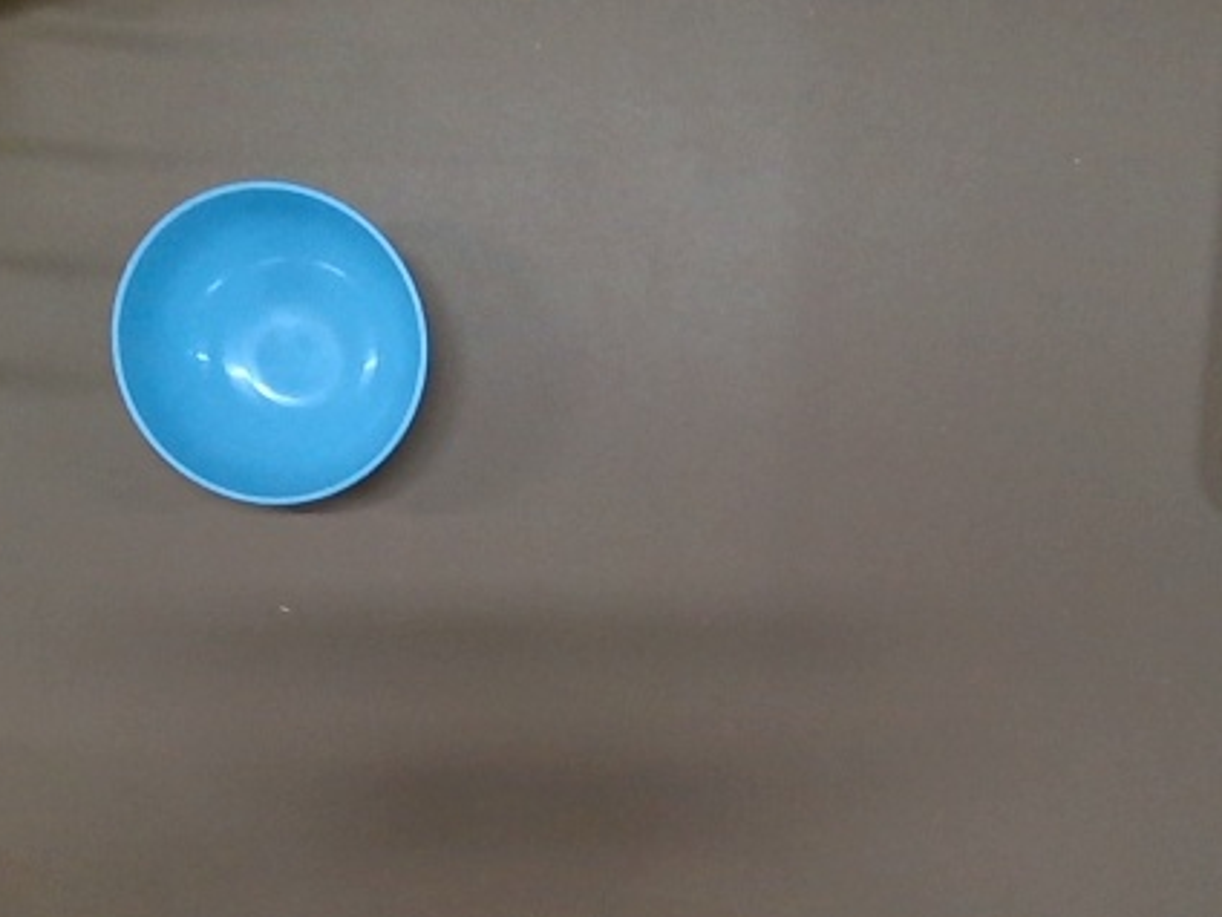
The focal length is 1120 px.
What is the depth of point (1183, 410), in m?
0.534
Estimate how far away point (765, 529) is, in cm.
54.4
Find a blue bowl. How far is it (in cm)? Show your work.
Pixel: (269, 318)
Opposite edges: (269, 183), (269, 503)
Span in the image = 503 - 183 = 320 px
Physical span ≈ 13.6 cm
Distance = focal length * physical span / span in the image = 1120 * 13.6 / 320 = 47.6 cm
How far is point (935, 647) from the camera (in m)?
0.555
